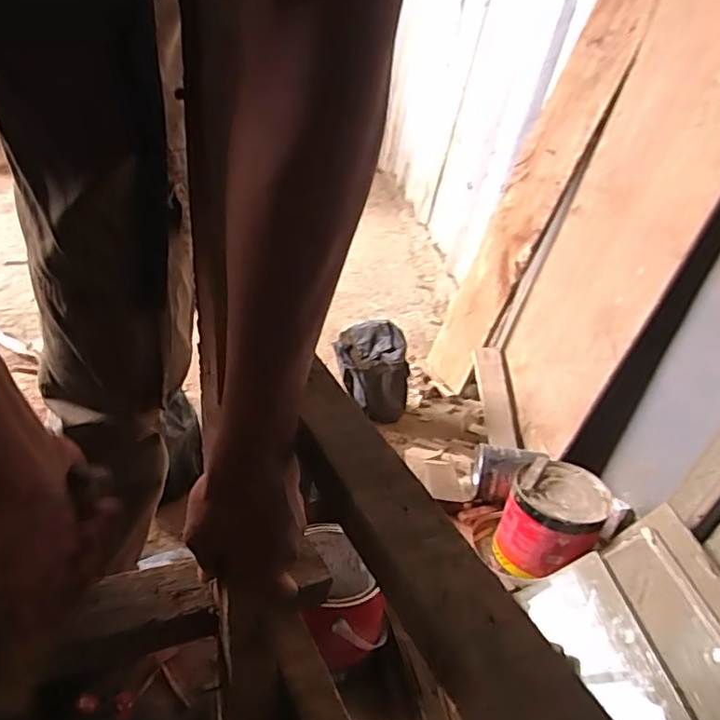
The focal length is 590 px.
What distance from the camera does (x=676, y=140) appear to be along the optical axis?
1056 millimetres

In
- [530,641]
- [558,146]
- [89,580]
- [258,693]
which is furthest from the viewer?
[558,146]

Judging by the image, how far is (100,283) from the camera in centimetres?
47.4

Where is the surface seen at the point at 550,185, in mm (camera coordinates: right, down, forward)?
(383, -346, 1331)

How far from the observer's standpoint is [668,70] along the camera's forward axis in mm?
1110

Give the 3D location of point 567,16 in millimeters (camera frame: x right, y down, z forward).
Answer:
(494, -826, 1643)

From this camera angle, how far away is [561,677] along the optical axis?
260 millimetres

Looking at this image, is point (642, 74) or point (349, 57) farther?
point (642, 74)

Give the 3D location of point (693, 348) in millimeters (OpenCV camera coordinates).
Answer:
(501, -6, 973)

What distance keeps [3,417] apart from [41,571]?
3.68 inches

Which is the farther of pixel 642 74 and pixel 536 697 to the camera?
pixel 642 74

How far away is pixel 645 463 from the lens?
1.053 m

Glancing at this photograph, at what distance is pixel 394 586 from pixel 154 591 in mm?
241

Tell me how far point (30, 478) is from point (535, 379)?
1.117m

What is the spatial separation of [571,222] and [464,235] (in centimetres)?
83.8

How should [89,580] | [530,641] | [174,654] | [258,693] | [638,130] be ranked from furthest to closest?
1. [638,130]
2. [174,654]
3. [258,693]
4. [89,580]
5. [530,641]

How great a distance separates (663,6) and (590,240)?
0.382 metres

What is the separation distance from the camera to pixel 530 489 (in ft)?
3.202

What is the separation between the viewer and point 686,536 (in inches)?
33.37

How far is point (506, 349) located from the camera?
142.0cm

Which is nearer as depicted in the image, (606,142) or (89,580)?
(89,580)

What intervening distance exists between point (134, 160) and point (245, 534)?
28.0cm

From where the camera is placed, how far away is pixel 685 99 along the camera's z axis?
105.9 centimetres
